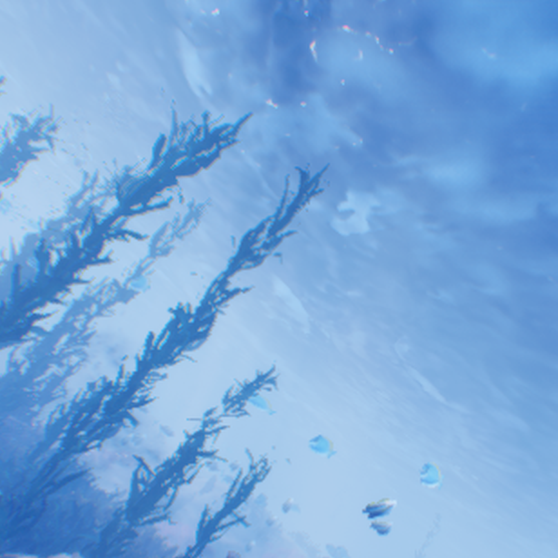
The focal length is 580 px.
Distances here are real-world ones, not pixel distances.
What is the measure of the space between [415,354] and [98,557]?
18.9m

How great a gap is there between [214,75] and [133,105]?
841 cm

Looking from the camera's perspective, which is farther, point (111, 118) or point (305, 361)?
point (305, 361)

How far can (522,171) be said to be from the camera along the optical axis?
1310 centimetres

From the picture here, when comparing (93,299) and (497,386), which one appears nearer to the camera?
(93,299)

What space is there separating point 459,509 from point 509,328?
1368 inches

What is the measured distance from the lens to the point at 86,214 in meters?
15.9

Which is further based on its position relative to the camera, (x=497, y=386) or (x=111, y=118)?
(x=111, y=118)

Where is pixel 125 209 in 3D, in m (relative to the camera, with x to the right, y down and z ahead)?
(-2.25, -0.96, 10.03)

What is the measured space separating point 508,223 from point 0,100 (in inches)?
1539

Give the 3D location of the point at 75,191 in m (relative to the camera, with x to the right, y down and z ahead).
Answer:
(-15.28, -6.18, 51.94)

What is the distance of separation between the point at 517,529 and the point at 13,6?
4104cm

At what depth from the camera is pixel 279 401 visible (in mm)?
67951

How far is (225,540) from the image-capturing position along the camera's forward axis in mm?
25477

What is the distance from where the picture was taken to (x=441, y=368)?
25.2 meters

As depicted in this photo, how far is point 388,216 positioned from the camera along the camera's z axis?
19.0 m

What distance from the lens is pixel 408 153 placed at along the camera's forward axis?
15.9 m

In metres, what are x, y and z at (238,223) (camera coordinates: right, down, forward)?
(-1.69, -2.40, 29.95)

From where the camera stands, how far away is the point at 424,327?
23148 millimetres

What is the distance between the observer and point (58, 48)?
29166mm

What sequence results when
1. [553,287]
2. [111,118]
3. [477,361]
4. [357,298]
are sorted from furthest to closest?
[111,118] > [357,298] > [477,361] > [553,287]

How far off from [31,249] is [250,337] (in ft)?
115

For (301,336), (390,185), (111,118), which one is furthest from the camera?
(301,336)
